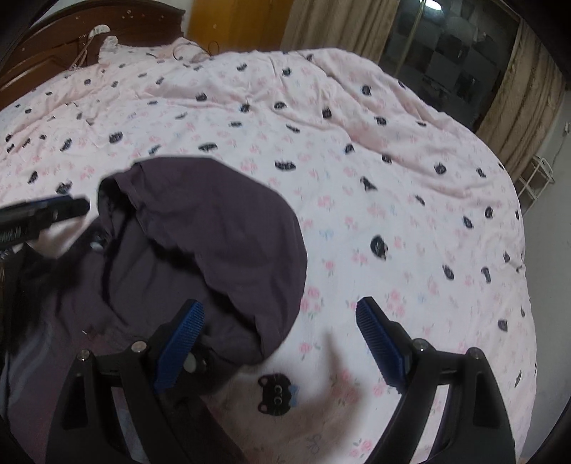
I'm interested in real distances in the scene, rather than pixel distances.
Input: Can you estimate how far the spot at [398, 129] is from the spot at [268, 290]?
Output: The distance of the spot at [268, 290] from the spot at [398, 129] is about 47.3 cm.
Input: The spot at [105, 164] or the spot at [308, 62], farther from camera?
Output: Seen from the camera, of the spot at [105, 164] and the spot at [308, 62] the further one is the spot at [308, 62].
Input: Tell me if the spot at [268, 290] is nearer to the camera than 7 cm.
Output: No
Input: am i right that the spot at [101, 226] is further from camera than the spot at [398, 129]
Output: No
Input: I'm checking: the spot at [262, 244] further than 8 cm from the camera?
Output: Yes
